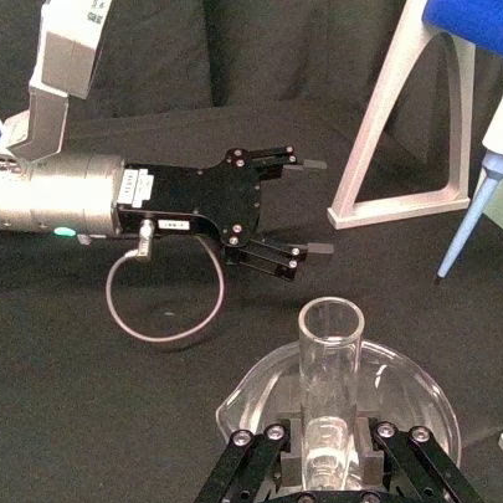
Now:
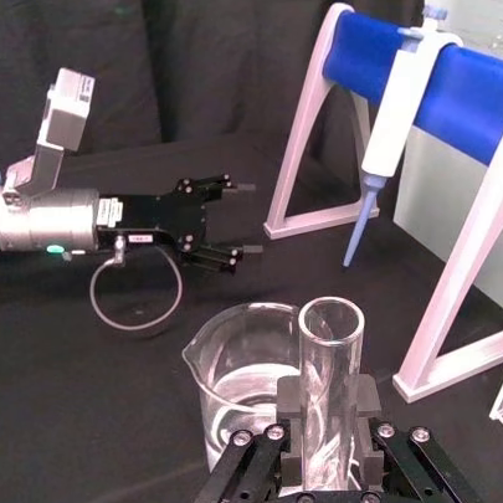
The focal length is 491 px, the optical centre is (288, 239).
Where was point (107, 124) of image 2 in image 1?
[150, 82]
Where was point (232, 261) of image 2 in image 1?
[293, 263]
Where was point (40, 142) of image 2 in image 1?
[34, 83]
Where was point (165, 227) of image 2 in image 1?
[207, 212]
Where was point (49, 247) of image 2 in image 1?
[56, 229]
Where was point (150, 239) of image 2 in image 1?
[187, 226]
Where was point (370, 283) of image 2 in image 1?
[462, 296]
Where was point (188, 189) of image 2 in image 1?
[239, 162]
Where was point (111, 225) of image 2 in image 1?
[136, 205]
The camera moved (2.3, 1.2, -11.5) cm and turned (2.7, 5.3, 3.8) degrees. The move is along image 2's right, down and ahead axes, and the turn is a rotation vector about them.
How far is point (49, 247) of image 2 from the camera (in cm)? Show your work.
Same point in image 1: (56, 229)
Lens distortion: small
With the camera's turn undone = (56, 229) rotated by (-2.7, -5.3, -3.8) degrees = (-2, 270)
Disparity in x = -2 - 49 = -51 px
Pixels from centre = -2 - 288 = -290 px
Depth = (focal length · move right - pixels from centre · move ahead) / disparity = (491 · 2.3 - (-290) · (-11.5)) / (-51) = (1129.3 - 3335) / (-51) = -2205.7 / (-51) = 43.2 cm
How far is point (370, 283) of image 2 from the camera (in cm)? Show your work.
Same point in image 1: (462, 296)
Lens distortion: small
With the camera's turn undone = (462, 296) rotated by (-2.7, -5.3, -3.8) degrees = (417, 308)
Disparity in x = 417 - 370 = 47 px
Pixels from centre = 417 - 288 = 129 px
Depth = (focal length · move right - pixels from centre · move ahead) / disparity = (491 · 2.3 - 129 · (-11.5)) / 47 = (1129.3 - (-1483.5)) / 47 = 2612.8 / 47 = 55.6 cm
